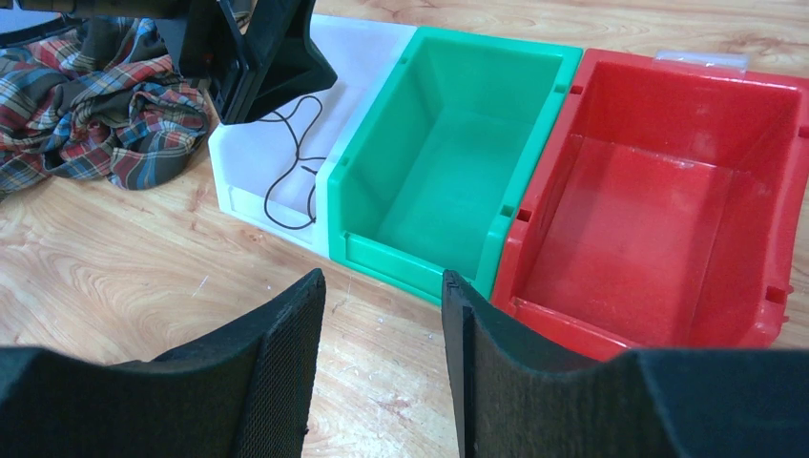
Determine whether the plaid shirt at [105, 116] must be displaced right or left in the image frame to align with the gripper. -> right
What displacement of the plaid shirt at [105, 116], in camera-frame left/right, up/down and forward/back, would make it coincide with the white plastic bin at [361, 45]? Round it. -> right: 28 cm / up: 3 cm / back: 9 cm
